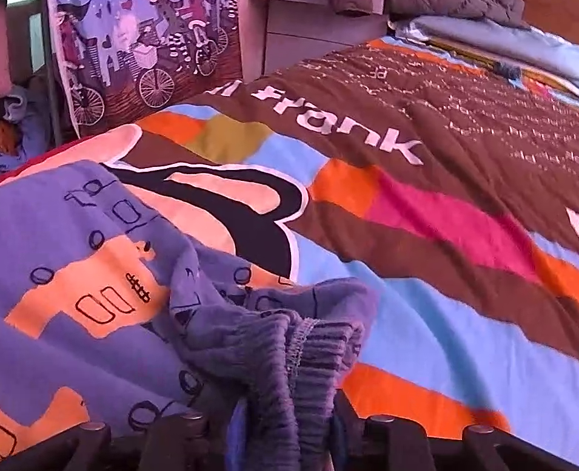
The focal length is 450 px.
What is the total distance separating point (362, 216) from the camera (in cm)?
34.8

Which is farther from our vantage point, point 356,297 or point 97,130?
point 97,130

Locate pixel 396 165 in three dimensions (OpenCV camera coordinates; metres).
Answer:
(0.104, -0.070, 0.435)

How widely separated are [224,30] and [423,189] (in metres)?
0.88

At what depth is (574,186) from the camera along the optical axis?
19.04 inches

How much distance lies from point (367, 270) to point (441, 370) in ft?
0.28

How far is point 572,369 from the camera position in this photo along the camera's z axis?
0.23 m

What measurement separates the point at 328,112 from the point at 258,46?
1058 mm

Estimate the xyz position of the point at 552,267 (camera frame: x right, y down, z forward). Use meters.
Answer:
(0.208, 0.020, 0.319)

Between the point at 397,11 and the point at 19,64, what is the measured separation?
108.2cm

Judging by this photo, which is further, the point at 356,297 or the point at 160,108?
the point at 160,108

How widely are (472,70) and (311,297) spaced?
1.07 meters

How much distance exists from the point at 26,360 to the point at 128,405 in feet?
0.14

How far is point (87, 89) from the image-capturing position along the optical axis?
2.642ft

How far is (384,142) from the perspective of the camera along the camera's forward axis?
478 millimetres

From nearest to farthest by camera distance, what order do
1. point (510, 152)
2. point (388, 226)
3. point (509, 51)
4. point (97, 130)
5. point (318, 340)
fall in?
point (318, 340) < point (388, 226) < point (510, 152) < point (97, 130) < point (509, 51)

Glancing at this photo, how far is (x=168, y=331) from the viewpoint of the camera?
17.2 centimetres

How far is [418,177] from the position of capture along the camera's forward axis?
0.42 meters

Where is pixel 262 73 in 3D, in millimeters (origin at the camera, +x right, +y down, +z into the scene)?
(-93, -577, 1546)

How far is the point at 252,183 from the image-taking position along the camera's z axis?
14.18 inches

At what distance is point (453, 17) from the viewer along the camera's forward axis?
3.966 feet

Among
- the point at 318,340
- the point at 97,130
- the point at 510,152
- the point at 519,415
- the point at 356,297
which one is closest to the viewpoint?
the point at 318,340

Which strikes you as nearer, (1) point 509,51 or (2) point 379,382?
(2) point 379,382
